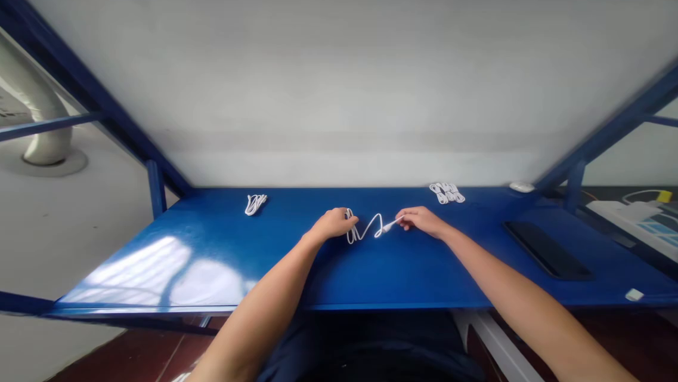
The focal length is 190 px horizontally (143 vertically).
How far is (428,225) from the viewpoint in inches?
15.15

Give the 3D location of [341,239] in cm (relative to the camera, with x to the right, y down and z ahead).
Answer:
(0.7, 14.4, 43.7)

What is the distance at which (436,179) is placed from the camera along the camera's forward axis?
24.04 inches

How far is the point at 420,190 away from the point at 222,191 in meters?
0.618

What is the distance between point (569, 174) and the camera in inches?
21.89

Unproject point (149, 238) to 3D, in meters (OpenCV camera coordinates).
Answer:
(-0.452, 0.149, 0.480)

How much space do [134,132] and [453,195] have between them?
879 millimetres

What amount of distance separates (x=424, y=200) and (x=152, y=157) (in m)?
0.767

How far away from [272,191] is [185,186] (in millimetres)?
270

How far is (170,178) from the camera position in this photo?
0.569 metres

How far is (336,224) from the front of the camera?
39.1 centimetres

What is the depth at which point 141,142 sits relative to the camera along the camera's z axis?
0.507m

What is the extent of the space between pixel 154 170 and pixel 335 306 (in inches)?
25.47

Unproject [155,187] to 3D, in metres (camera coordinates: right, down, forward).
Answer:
(-0.516, -0.015, 0.557)

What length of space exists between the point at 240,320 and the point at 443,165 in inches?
25.18

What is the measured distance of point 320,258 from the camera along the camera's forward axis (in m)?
0.411

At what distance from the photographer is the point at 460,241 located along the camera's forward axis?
36.3 cm

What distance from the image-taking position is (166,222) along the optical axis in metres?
0.512
